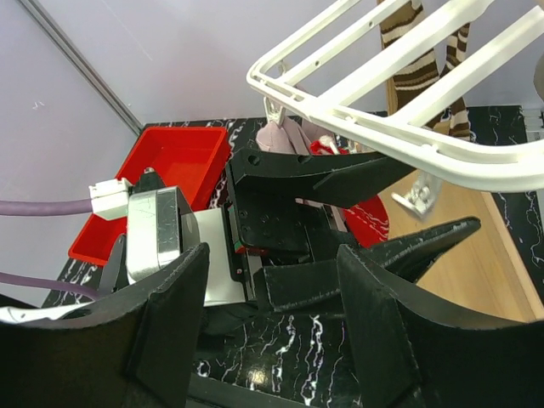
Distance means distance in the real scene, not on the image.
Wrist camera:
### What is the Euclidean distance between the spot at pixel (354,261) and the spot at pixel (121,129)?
Just about 1166 mm.

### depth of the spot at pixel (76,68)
Around 947 mm.

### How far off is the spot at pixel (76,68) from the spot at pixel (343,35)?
About 916 mm, straight-line.

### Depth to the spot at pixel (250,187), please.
It's roughly 197 mm from the lens.

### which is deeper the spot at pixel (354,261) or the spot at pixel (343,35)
That would be the spot at pixel (343,35).

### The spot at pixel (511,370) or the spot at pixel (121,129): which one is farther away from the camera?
The farther one is the spot at pixel (121,129).

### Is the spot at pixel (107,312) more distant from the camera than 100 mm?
no

